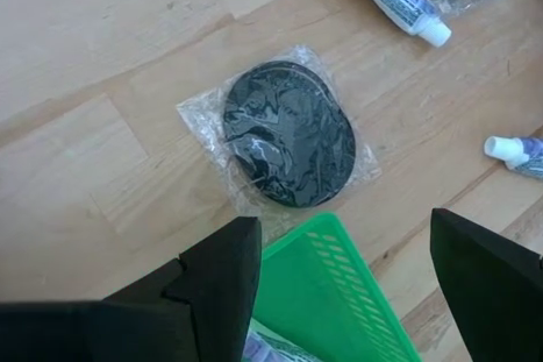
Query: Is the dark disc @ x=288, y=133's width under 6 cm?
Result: No.
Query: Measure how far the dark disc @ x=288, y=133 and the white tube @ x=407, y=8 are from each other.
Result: 11.7 cm.
